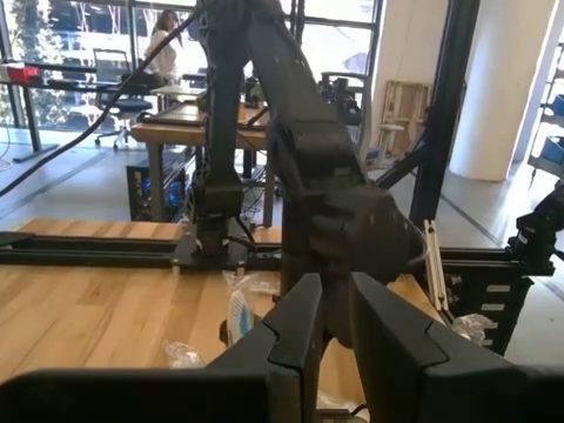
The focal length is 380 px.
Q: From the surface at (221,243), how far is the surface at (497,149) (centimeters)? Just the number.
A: 390.5
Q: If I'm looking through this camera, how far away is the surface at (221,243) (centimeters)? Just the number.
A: 65.3
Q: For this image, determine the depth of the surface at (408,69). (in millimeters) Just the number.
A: 4144
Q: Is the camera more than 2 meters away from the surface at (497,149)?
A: yes
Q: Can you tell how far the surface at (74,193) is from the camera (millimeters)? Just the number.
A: 3067
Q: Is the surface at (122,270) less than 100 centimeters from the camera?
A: yes
